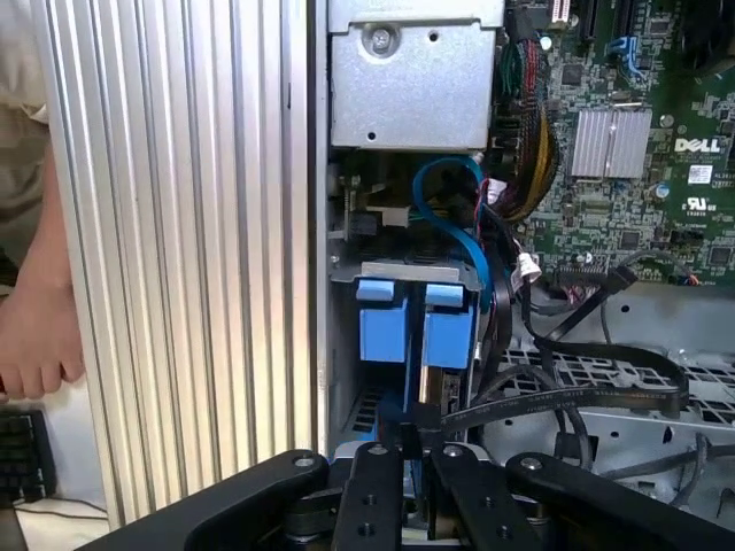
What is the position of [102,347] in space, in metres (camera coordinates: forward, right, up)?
(0.432, -0.255, -0.064)

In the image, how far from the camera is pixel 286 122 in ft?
1.152

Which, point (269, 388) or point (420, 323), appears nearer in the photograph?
point (420, 323)

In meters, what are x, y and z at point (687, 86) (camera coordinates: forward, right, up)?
(0.279, 0.198, 0.120)

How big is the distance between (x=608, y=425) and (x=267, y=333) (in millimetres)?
268

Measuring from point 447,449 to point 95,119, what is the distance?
402 millimetres

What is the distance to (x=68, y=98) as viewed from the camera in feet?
1.236

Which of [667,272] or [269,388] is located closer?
[667,272]

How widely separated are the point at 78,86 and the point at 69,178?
0.254 feet

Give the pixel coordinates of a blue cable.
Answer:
(459, 235)

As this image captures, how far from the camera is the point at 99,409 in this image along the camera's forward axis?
0.449 m

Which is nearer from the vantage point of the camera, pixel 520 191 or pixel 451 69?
pixel 451 69

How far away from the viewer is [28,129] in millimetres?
524

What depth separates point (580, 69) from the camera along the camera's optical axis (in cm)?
28.6

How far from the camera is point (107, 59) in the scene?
36.3cm

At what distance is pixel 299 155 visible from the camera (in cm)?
35.6

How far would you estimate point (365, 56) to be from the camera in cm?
17.6

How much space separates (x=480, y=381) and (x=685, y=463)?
116mm
